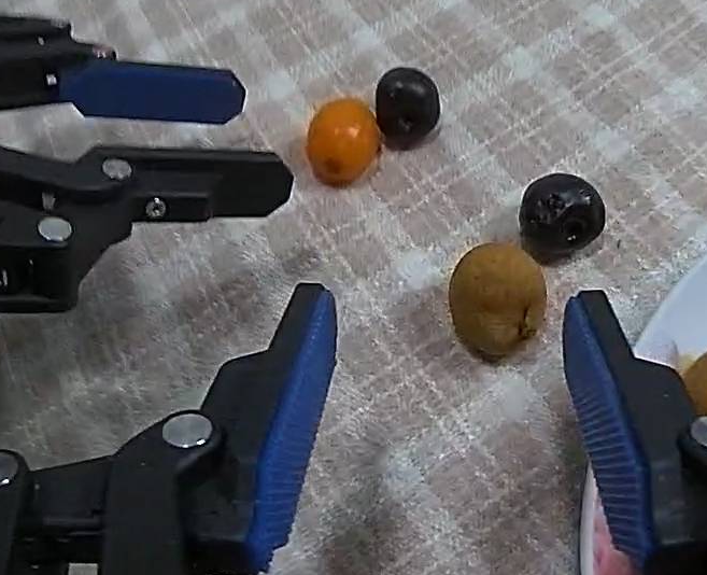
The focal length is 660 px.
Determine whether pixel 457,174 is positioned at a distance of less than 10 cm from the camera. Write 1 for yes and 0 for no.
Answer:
0
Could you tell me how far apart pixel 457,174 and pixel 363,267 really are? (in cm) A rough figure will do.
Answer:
The distance is about 4 cm.
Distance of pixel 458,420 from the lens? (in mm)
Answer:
179 mm or so.
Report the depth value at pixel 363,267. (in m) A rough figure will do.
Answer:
Estimated at 0.20 m.
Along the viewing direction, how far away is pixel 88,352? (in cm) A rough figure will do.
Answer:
It's about 21 cm away.
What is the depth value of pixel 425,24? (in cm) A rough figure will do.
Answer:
Somewhere near 24 cm.
